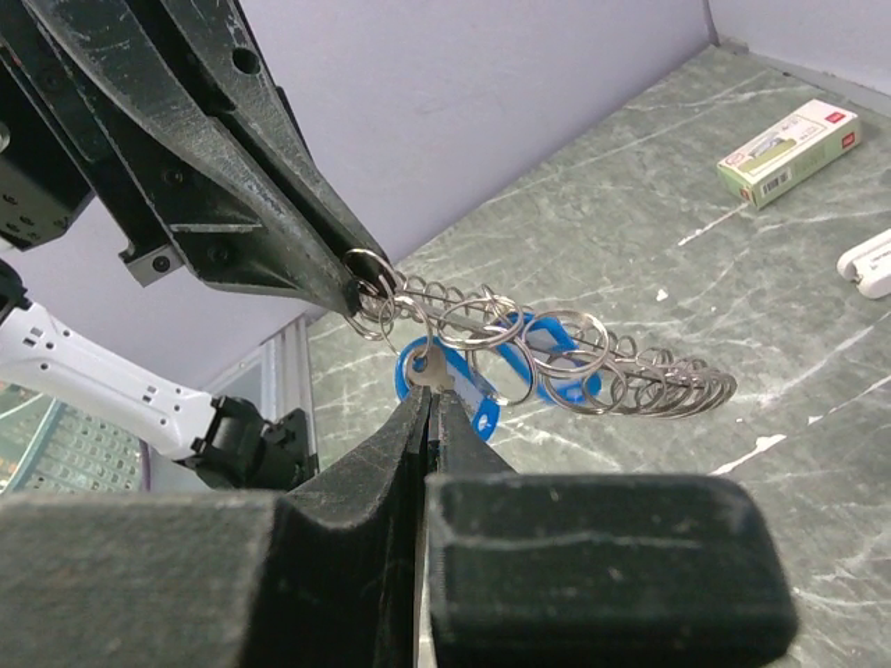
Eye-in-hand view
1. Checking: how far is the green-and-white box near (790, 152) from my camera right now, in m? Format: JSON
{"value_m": 0.515}
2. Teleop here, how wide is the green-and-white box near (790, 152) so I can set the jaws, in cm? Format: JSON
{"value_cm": 6.0}
